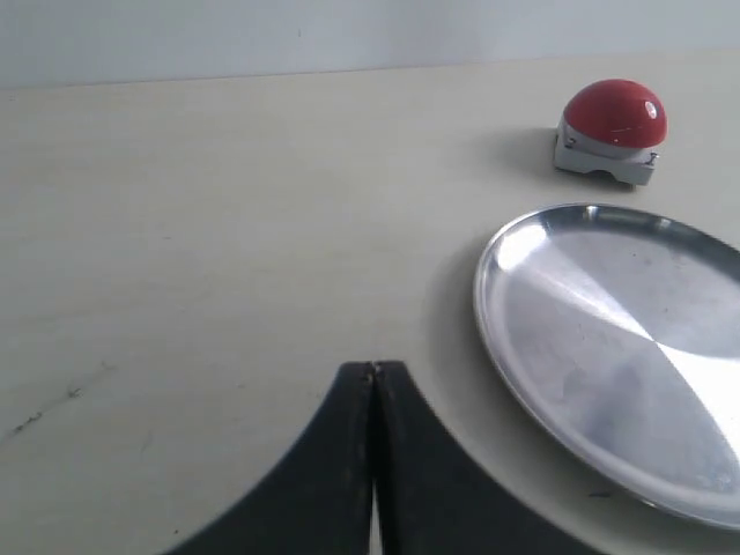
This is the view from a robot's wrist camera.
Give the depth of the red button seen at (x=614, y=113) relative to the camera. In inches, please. 20.1 inches
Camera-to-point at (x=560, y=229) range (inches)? 18.2 inches
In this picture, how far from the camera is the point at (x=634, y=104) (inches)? 20.0 inches
